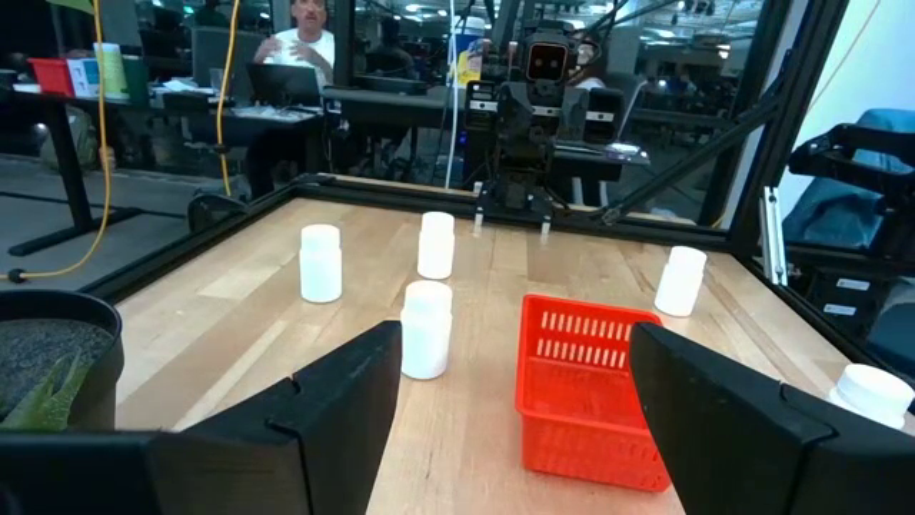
1. Is the plant pot at x=26, y=305 closer to the image's left edge than to its right edge?
A: yes B: no
A
2. Which side, left or right, should the arm veer to avoid clipping the plant pot at x=26, y=305?
A: left B: right
B
